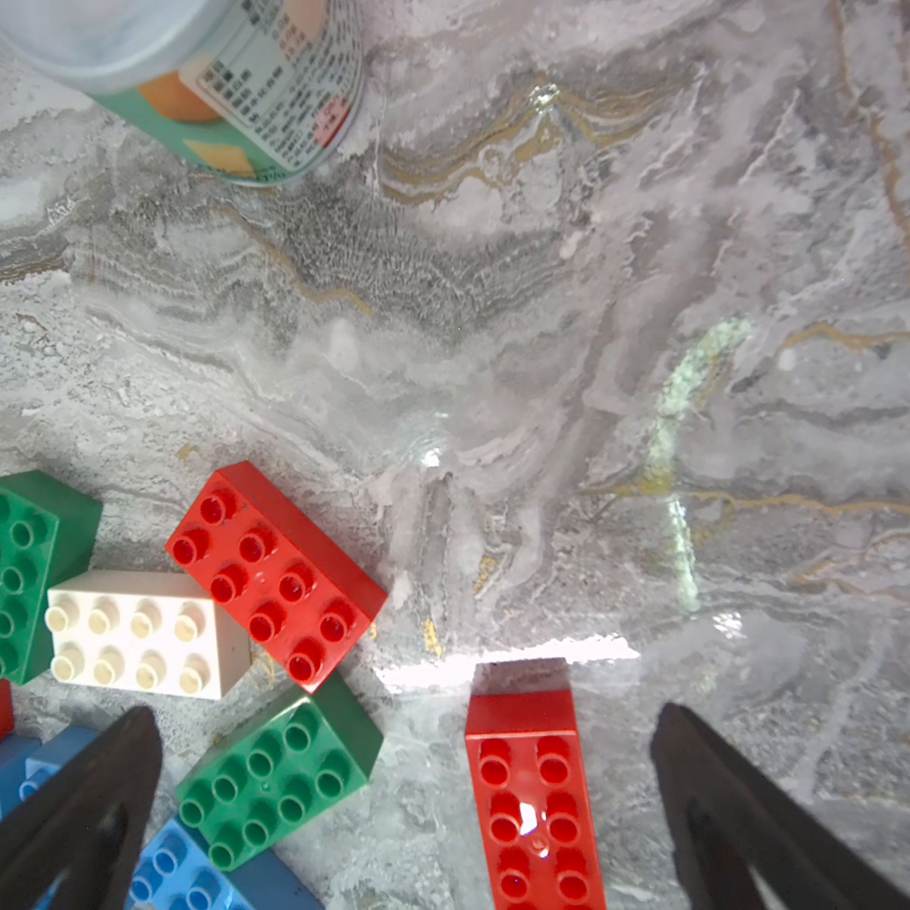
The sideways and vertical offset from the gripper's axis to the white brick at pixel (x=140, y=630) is 8.5 centimetres to the left and 3.5 centimetres down.
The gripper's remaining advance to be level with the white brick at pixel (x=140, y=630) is 5.9 centimetres.
